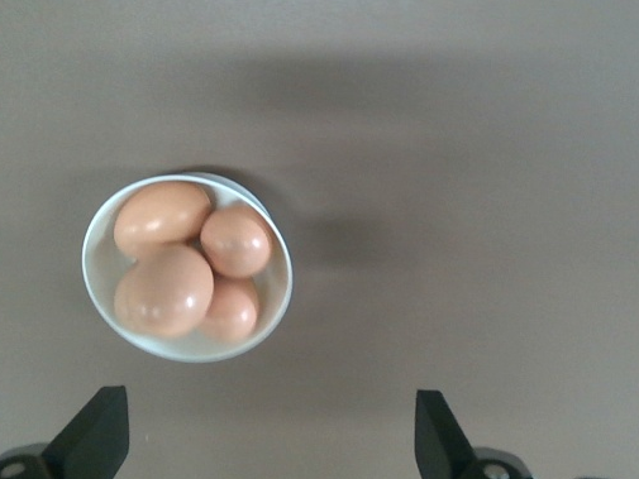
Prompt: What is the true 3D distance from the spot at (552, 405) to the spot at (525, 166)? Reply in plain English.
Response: Measured in 3D, the distance from the spot at (552, 405) to the spot at (525, 166) is 19.7 cm.

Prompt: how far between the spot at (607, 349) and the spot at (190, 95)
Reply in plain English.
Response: The spot at (190, 95) lies at a distance from the spot at (607, 349) of about 33.8 cm.

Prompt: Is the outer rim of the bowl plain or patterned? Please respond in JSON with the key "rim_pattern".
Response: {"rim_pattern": "plain"}

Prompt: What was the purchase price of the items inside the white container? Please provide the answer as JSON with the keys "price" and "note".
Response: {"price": null, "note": "The purchase price cannot be determined from the photo."}

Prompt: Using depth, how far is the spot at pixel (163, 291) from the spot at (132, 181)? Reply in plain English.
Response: In the real scene, the spot at pixel (163, 291) and the spot at (132, 181) are separated by 8.8 cm, point to point.

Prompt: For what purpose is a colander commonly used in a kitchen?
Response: A colander is commonly used to drain water from foods such as pasta or washed vegetables.

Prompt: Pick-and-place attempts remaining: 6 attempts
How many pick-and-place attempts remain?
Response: There are 6 pick-and-place attempts remaining.

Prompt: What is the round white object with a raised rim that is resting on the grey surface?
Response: The round white object is a bowl.

